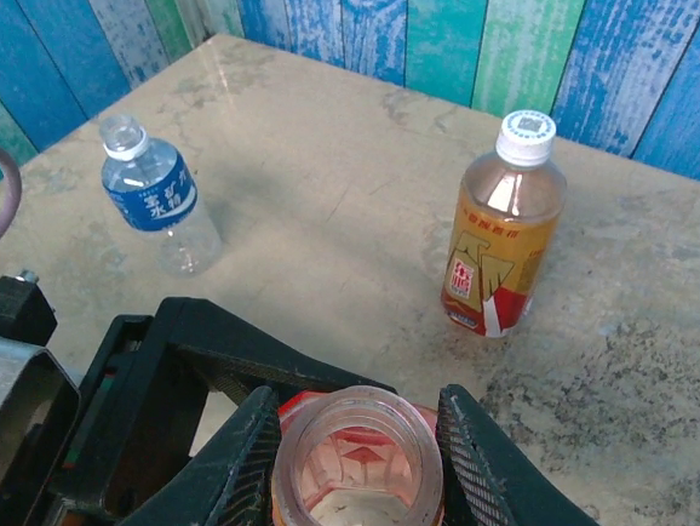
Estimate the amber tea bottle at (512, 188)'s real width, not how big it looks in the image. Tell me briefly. Something like 2.3 inches.
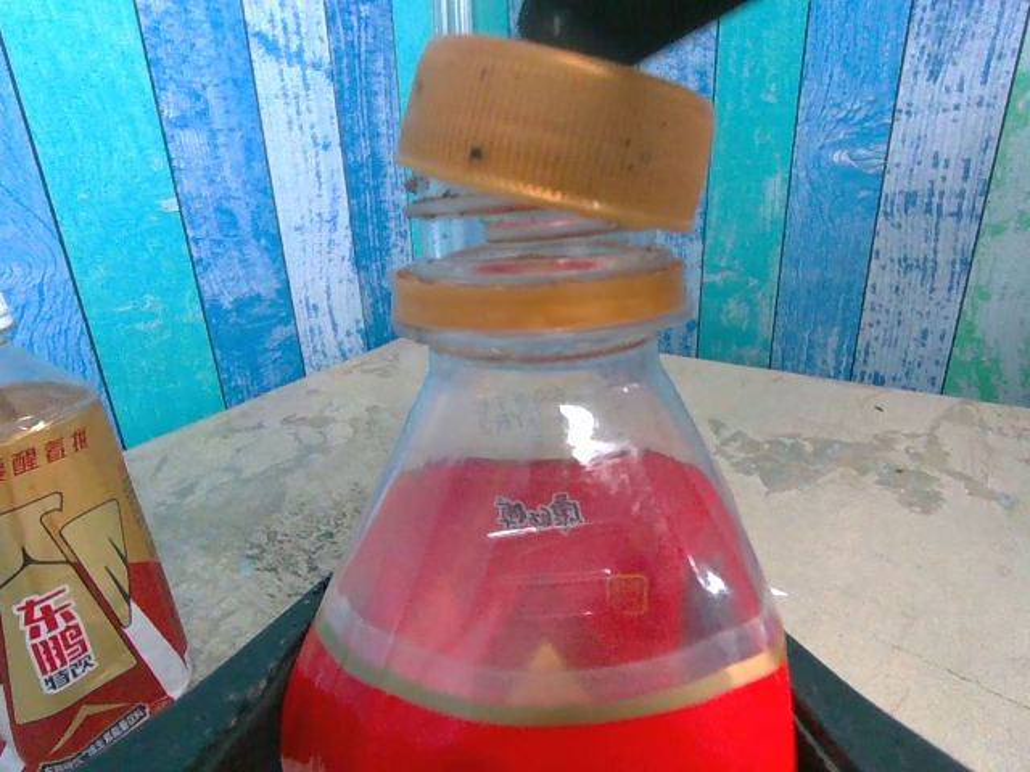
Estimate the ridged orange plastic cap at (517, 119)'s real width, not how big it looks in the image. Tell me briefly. Something like 0.6 inches.
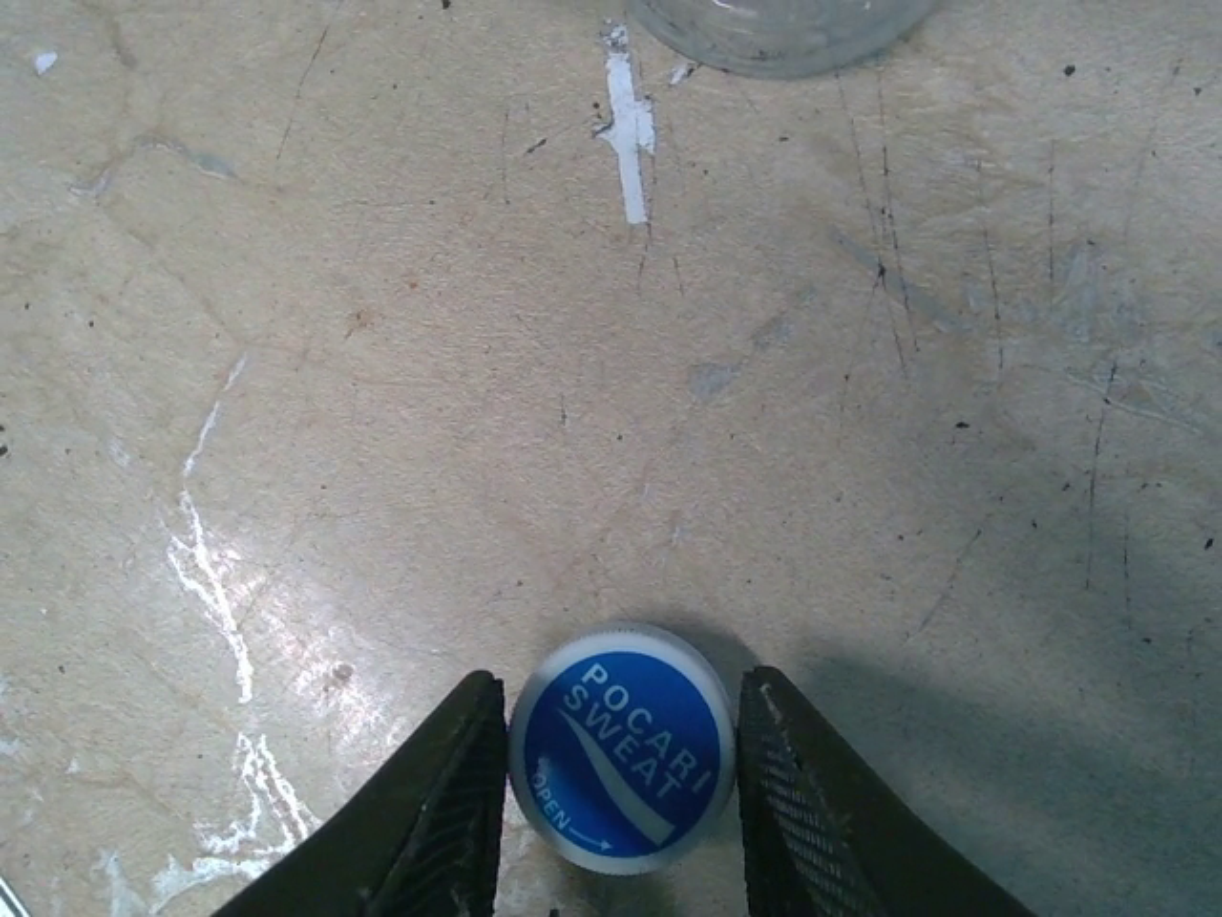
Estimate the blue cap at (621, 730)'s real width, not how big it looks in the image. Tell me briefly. Something like 1.1 inches.
